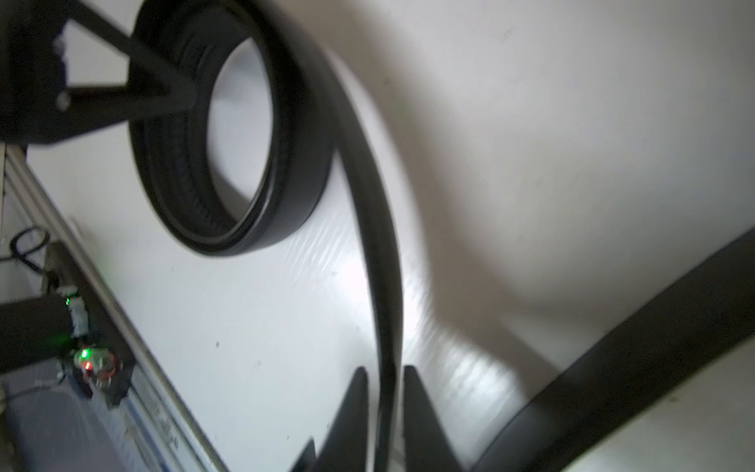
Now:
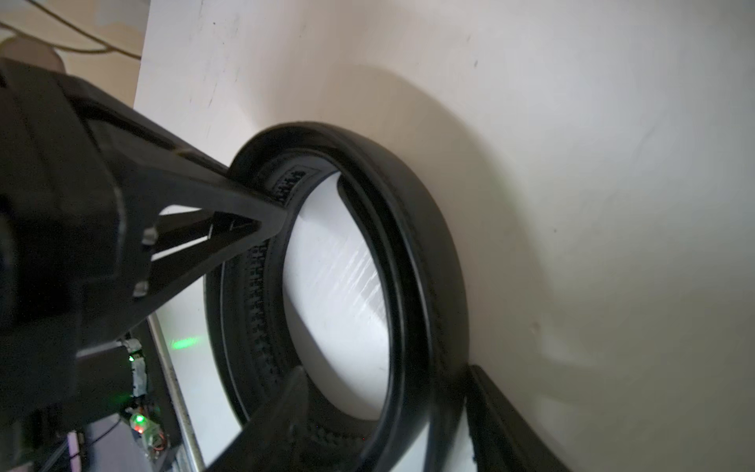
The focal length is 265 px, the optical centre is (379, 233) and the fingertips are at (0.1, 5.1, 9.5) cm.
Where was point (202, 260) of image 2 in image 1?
[119, 105]
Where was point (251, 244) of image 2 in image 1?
[167, 109]
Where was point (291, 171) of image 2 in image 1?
[195, 38]
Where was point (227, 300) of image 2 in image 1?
[156, 164]
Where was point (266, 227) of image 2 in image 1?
[178, 94]
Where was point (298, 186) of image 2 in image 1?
[205, 60]
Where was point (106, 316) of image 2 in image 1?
[37, 119]
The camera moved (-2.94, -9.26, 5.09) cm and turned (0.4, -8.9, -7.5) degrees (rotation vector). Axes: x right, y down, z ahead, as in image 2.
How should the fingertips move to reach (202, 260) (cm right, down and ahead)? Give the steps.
Same point in image 1: (119, 105)
Lens distortion: small
Corrected for the turn = (119, 105) rotated by (-0.4, 8.9, 7.5) degrees = (206, 96)
Shift in y = 96 - 260 = -164 px
Pixels from centre = 96 - 233 = -137 px
Depth = (focal length · move down - pixels from centre · move ahead) / shift = (265 · (-9.26) - (-137) · 5.09) / (-164) = (-2453.9 - (-697.33)) / (-164) = -1756.57 / (-164) = 10.7 cm
Right of the camera = (x - centre x) · depth / focal length = (202 - 379) · 10.7 / 265 = -7.1 cm
Down from the camera = (y - centre y) · depth / focal length = (260 - 233) · 10.7 / 265 = 1.1 cm
Offset = (right, down, depth) - fingertips = (-7.1, 1.1, 10.7) - (0.1, 5.1, 9.5) = (-7.2, -4.0, 1.2) cm
Between the fingers? no
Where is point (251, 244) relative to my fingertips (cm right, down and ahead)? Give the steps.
Same point in image 1: (167, 109)
Lens distortion: small
Corrected for the turn = (167, 109) rotated by (-0.4, 8.9, 7.5) degrees = (243, 102)
Shift in y = 102 - 244 = -142 px
Pixels from centre = 102 - 233 = -131 px
Depth = (focal length · move down - pixels from centre · move ahead) / shift = (265 · (-9.26) - (-131) · 5.09) / (-142) = (-2453.9 - (-666.79)) / (-142) = -1787.11 / (-142) = 12.6 cm
Right of the camera = (x - centre x) · depth / focal length = (251 - 379) · 12.6 / 265 = -6.1 cm
Down from the camera = (y - centre y) · depth / focal length = (244 - 233) · 12.6 / 265 = 0.5 cm
Offset = (right, down, depth) - fingertips = (-6.1, 0.5, 12.6) - (0.1, 5.1, 9.5) = (-6.2, -4.6, 3.1) cm
Between the fingers? no
